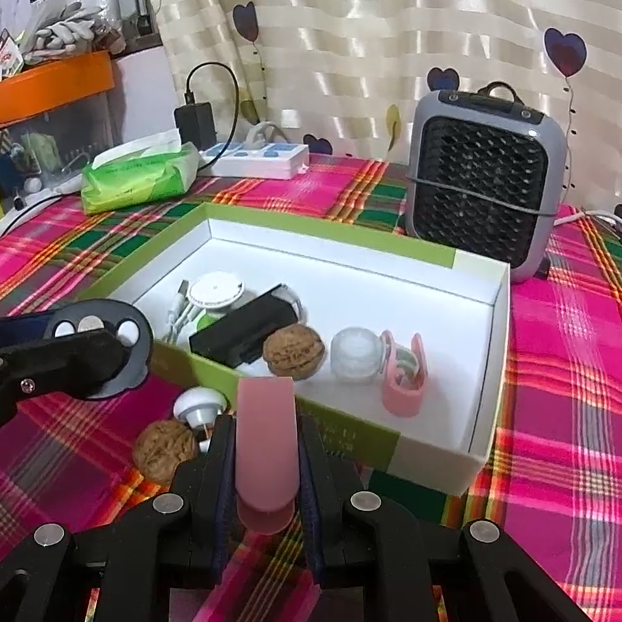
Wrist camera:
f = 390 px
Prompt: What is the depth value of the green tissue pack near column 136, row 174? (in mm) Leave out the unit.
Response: 410

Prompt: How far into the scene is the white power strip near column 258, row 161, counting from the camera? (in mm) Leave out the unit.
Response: 437

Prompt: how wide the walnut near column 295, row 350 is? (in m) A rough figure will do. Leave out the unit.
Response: 0.03

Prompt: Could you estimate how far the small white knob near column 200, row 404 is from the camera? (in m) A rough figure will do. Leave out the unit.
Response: 0.18

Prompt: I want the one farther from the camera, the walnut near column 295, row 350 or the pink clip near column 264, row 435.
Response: walnut

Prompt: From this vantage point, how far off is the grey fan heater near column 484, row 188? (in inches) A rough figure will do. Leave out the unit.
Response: 9

